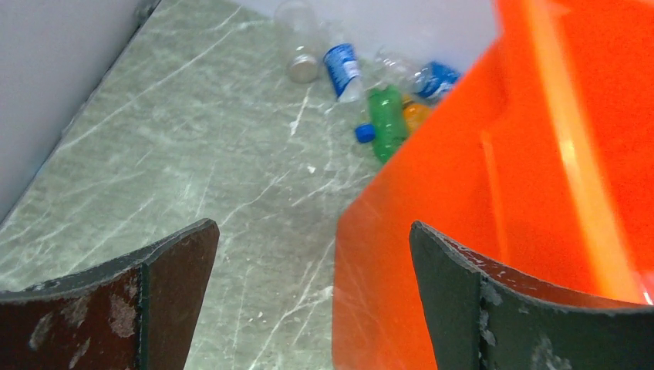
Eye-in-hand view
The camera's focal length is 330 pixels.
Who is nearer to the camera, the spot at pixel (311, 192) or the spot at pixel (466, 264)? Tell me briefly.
Closer: the spot at pixel (466, 264)

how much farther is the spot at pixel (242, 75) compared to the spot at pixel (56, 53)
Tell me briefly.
14.4 centimeters behind.

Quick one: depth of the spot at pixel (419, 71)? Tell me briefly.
Roughly 62.3 centimeters from the viewpoint.

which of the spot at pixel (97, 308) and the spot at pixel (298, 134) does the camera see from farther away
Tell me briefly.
The spot at pixel (298, 134), it's more distant.

